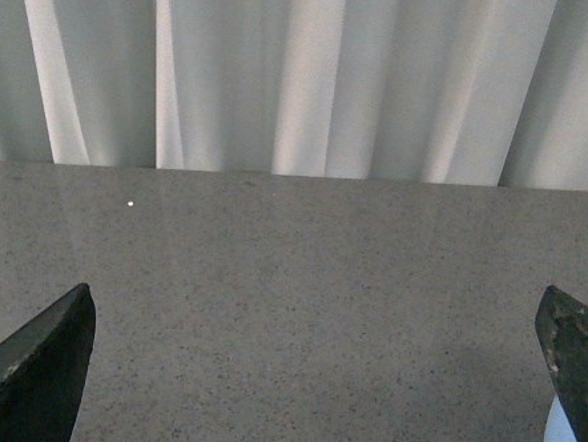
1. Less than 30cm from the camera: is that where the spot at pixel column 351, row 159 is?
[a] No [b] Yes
a
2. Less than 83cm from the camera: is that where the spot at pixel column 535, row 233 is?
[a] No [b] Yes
b
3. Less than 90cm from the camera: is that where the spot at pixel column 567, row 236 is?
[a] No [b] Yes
b
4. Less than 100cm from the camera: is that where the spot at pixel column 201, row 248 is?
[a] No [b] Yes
b
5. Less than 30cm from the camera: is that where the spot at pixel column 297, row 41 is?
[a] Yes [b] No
b
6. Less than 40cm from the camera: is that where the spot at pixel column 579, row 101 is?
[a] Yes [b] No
b
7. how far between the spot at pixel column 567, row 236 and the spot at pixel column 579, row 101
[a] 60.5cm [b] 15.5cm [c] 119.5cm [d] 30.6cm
b
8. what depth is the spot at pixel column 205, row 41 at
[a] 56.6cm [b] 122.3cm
a
